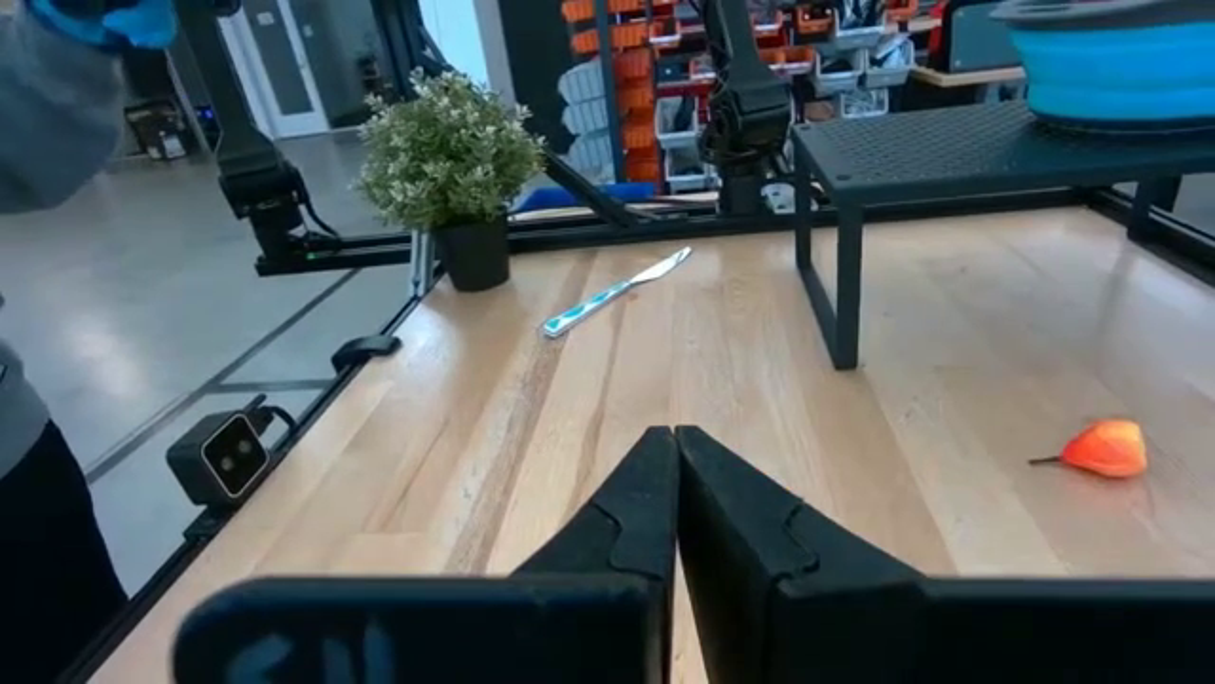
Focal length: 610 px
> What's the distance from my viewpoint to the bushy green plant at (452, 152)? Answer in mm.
580 mm
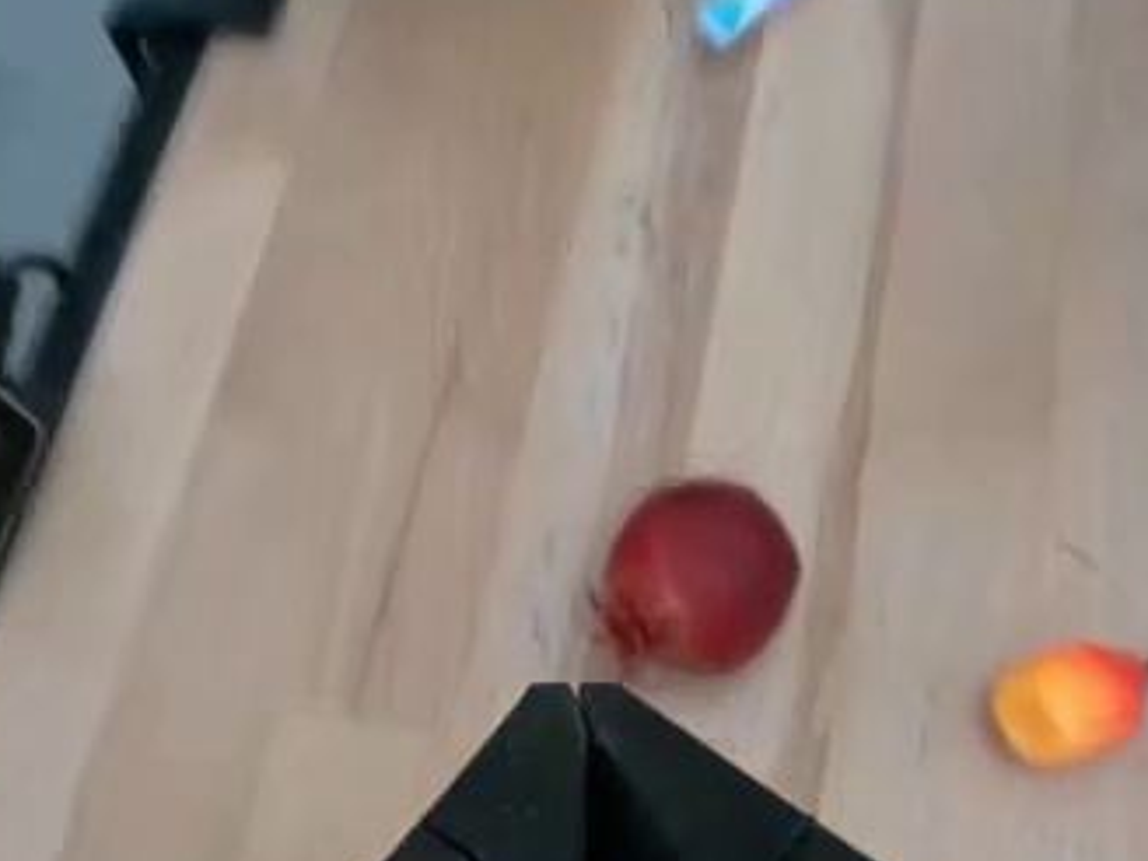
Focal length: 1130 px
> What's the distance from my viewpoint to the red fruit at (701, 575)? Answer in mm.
259 mm
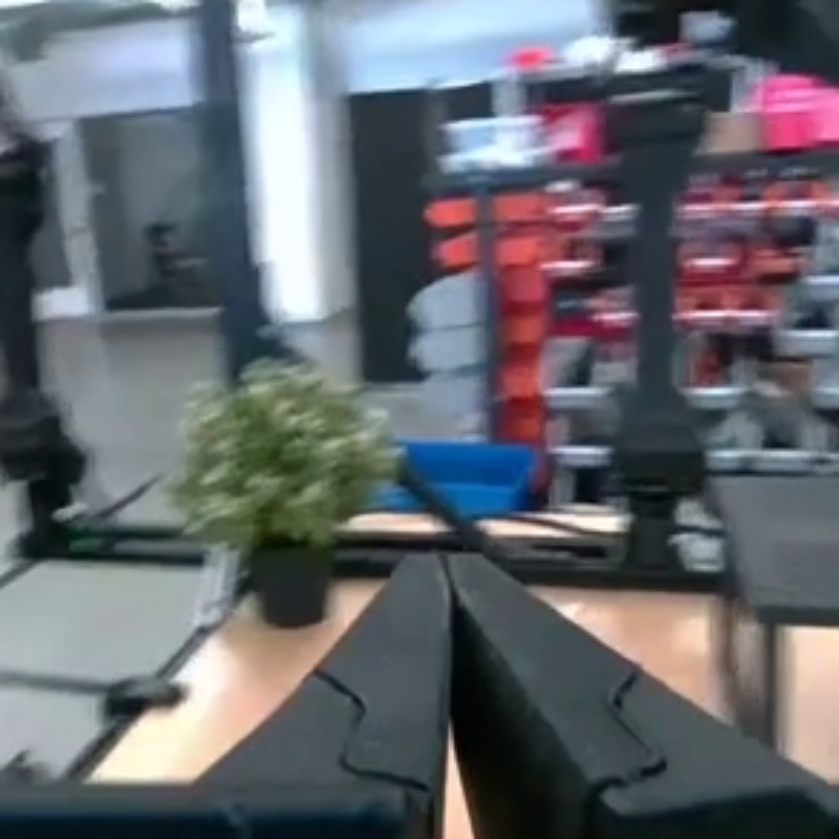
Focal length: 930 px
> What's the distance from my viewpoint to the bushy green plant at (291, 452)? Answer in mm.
710 mm
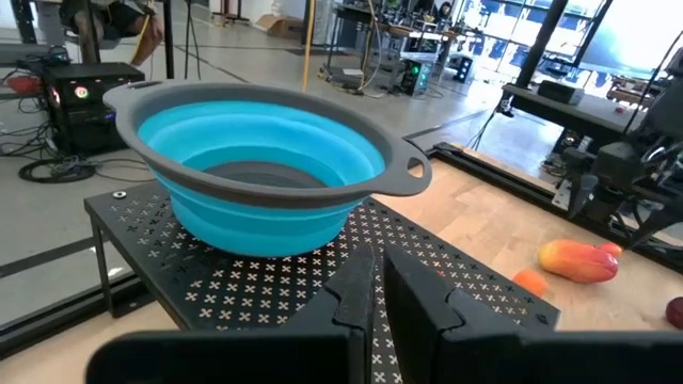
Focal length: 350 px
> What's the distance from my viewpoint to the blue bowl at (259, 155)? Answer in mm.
345 mm
